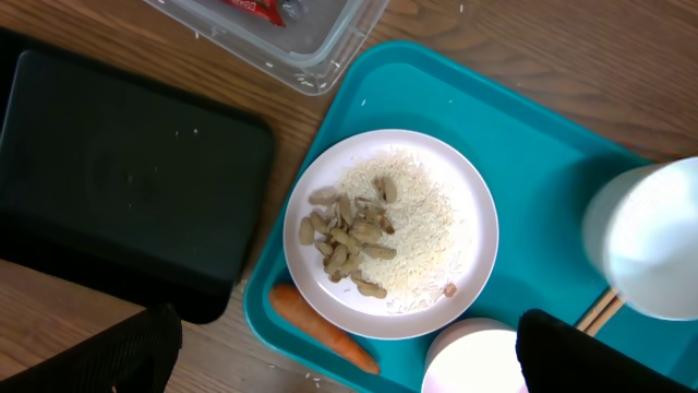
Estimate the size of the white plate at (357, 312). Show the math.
Physical span ≈ 18.6 cm
Opposite edges: (284, 234), (497, 234)
Span in the image = 497 - 284 = 213 px
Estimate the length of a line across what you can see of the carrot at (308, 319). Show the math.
Physical span ≈ 11.9 cm
Opposite edges: (273, 288), (366, 372)
Span in the image = √((366 - 273)² + (372 - 288)²) = 125 px
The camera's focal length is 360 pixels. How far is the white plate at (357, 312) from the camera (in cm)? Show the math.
Depth = focal length · physical span / span in the image = 360 · 18.6 / 213 = 31.4 cm
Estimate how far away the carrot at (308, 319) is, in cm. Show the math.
Depth = focal length · physical span / span in the image = 360 · 11.9 / 125 = 34.3 cm
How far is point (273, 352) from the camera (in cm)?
34.6
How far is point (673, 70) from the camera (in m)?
0.31
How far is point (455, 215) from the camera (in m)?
0.32
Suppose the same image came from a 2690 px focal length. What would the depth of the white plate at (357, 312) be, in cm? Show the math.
Depth = focal length · physical span / span in the image = 2690 · 18.6 / 213 = 234.9 cm
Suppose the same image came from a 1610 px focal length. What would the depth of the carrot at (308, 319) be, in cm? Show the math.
Depth = focal length · physical span / span in the image = 1610 · 11.9 / 125 = 153.3 cm
